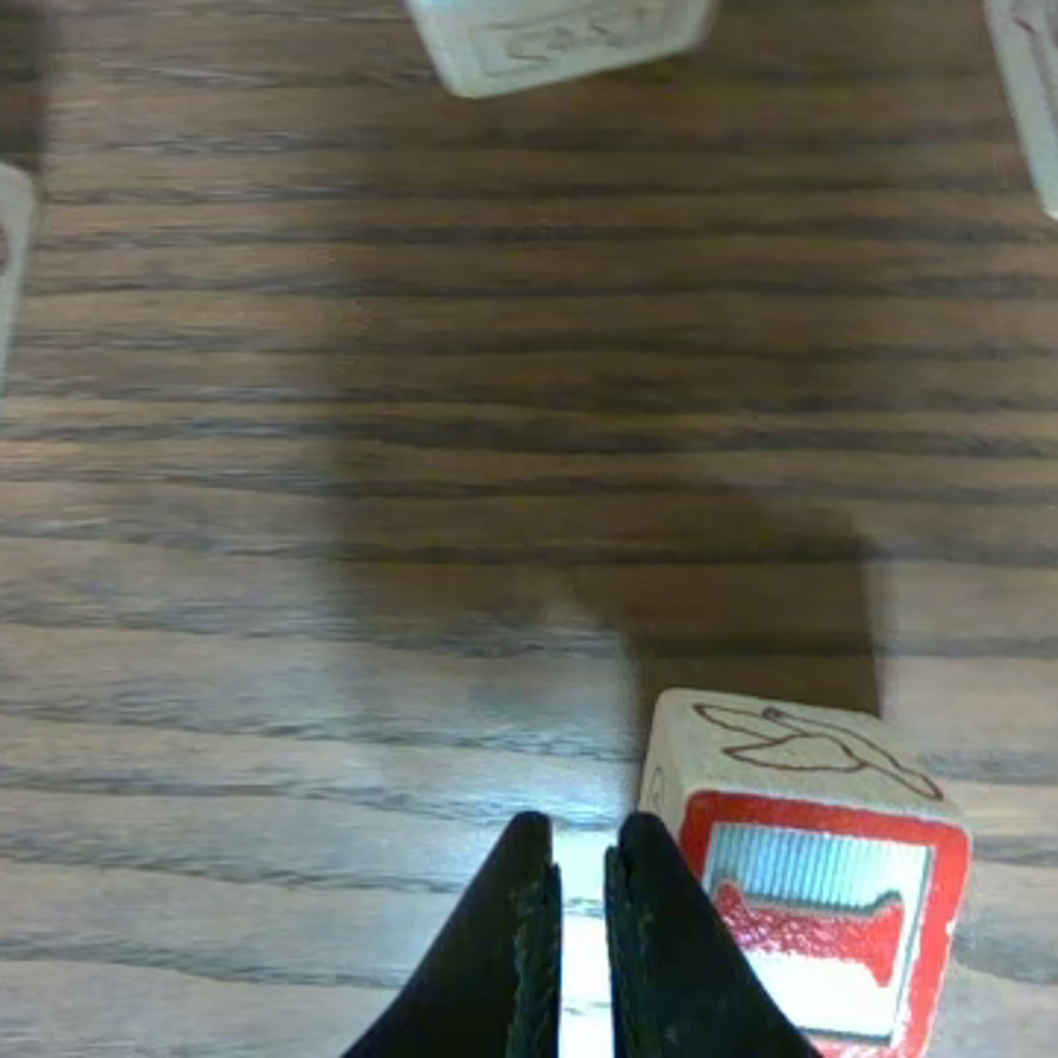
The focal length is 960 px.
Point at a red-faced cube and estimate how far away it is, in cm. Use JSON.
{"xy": [815, 821], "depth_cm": 9.3}
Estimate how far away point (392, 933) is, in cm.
12.8
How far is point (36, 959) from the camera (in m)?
0.128
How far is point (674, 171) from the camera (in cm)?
11.3
